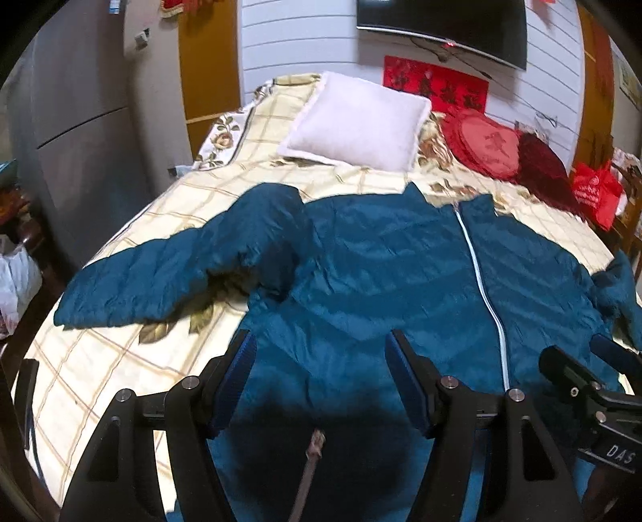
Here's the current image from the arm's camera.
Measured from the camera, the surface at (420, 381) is 76 millimetres away.
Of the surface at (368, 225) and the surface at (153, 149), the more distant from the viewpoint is the surface at (153, 149).
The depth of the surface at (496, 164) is 762 millimetres.
